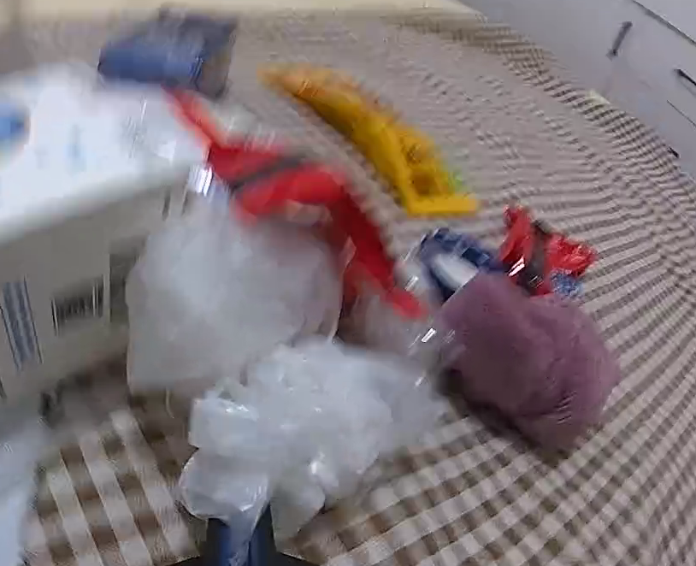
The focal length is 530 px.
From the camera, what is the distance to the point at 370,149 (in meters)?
0.350

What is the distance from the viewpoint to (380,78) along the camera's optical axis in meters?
0.493

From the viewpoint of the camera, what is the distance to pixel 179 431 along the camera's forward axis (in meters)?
0.154

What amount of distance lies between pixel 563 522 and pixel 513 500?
27mm

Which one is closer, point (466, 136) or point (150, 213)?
point (150, 213)

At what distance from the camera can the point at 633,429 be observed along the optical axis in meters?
0.250

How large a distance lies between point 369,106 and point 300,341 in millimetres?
282

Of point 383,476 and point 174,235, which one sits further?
point 383,476

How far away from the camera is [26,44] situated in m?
0.371

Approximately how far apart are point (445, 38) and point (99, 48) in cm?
52.0

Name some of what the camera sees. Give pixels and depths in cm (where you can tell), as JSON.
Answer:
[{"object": "yellow packet", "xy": [380, 150], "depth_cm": 34.3}, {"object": "purple cloth", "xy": [534, 364], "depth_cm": 20.2}, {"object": "crumpled clear plastic bag", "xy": [303, 424]}, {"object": "blue box", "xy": [171, 52], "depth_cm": 28.2}, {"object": "red wrapper", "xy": [303, 193], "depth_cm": 16.6}]

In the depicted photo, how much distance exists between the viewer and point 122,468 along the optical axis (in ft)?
0.453

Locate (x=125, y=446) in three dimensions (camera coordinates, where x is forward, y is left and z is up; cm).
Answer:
(14.3, 6.7, -4.8)

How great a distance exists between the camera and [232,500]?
4.42 inches

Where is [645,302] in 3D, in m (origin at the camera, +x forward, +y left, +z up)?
(0.366, -0.234, -0.002)

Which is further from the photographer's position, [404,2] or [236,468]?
[404,2]

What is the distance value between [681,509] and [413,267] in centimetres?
19.6

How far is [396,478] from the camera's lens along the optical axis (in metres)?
0.172
